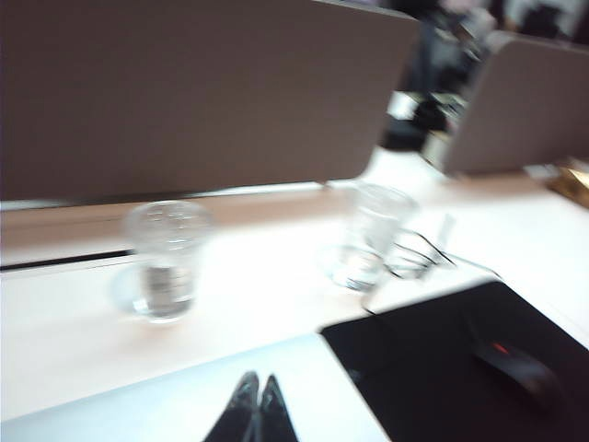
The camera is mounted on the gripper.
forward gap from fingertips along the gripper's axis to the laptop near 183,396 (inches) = 8.2
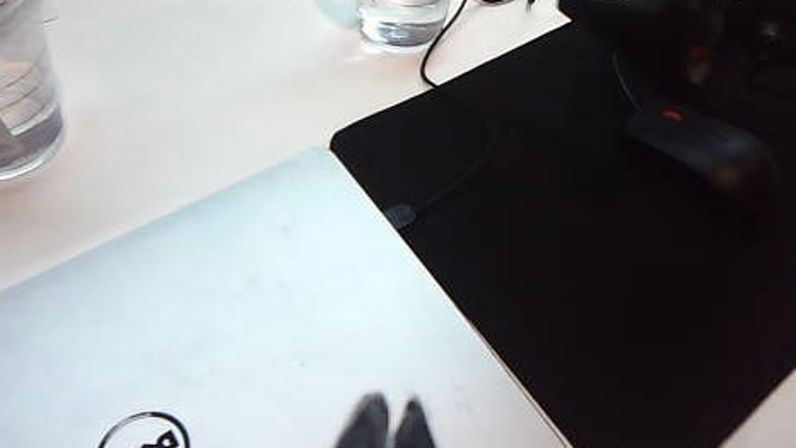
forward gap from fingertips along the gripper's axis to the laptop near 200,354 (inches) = 8.5
